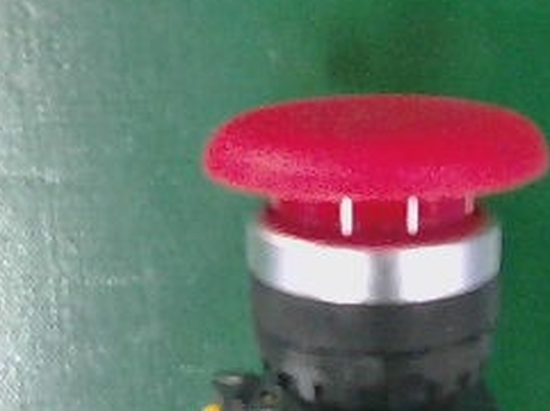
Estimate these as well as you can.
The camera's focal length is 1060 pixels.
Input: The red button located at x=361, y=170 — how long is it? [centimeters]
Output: Around 3.9 centimeters long.
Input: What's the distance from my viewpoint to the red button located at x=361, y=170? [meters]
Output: Close to 0.114 meters.
